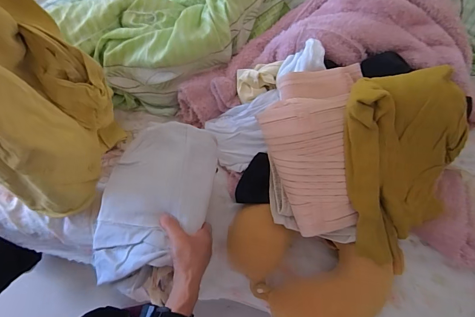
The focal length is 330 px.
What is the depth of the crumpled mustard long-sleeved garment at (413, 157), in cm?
57.3
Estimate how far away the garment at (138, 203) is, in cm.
53.5
